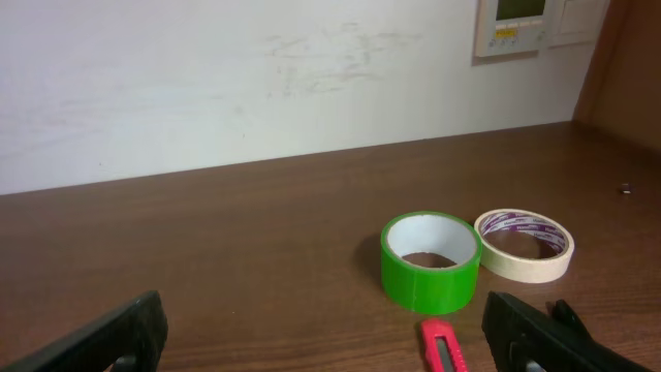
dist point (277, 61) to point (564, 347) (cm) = 55.1
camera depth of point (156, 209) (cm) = 50.3
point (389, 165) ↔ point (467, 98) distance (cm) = 20.7
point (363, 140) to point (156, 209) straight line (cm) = 36.9
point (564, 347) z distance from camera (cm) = 6.5
